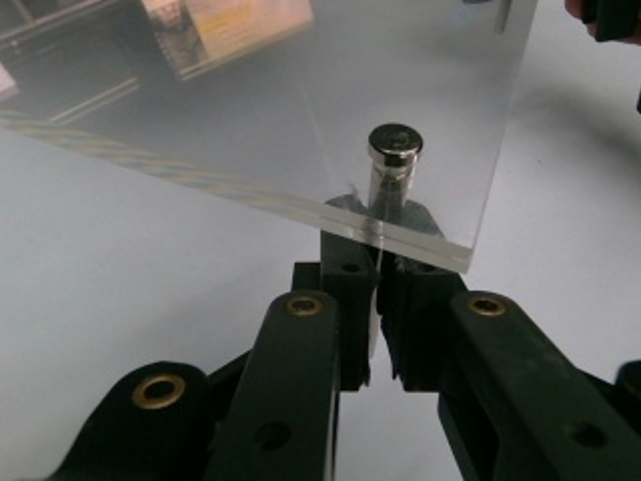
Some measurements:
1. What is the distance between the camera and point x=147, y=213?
15.8 centimetres
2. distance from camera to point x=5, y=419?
11.3 centimetres
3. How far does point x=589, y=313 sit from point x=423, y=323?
14.9 centimetres
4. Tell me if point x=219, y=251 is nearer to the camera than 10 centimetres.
no
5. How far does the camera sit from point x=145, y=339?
13.3 centimetres
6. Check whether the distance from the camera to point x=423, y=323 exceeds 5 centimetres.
yes
